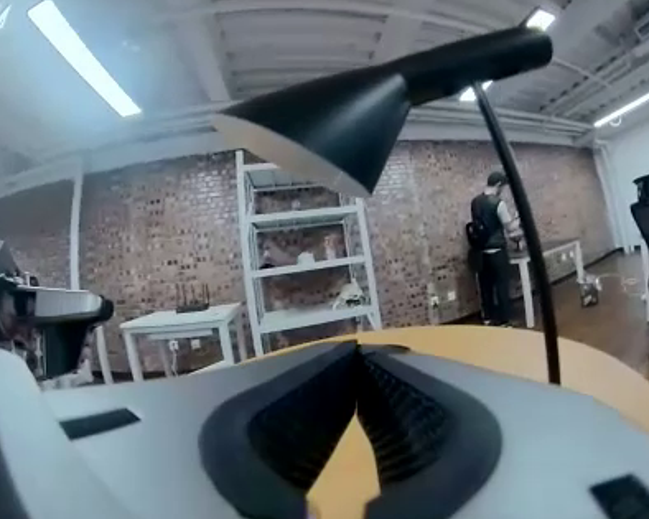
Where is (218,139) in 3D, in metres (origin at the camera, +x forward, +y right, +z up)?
(2.469, -1.219, 1.290)

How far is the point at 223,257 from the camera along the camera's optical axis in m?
2.487

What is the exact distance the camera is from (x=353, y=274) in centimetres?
250.7

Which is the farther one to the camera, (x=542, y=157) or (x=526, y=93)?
(x=542, y=157)

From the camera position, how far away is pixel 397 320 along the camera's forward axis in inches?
100.89

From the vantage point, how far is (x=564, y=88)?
196.0cm

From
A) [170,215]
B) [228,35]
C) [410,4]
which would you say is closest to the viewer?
[410,4]

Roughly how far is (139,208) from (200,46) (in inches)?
72.18

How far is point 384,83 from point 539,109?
465.1 centimetres

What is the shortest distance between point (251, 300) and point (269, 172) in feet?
3.503

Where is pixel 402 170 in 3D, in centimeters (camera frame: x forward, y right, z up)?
(262.5, 89.9, 102.2)

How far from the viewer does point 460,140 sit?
2687 mm

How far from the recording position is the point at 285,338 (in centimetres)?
247.1

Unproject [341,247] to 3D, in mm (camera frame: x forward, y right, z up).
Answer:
(2537, 176, 117)

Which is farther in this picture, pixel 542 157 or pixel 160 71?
pixel 542 157

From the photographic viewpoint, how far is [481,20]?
4.285 ft

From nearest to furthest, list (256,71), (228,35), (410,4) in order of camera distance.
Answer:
(410,4) < (228,35) < (256,71)

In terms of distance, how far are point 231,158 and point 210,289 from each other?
139.4 centimetres

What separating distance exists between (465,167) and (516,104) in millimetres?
1482

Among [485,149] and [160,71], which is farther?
[485,149]

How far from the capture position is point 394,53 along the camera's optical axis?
1.591 meters

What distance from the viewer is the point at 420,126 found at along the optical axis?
8.459ft

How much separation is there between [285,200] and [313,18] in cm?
171.9
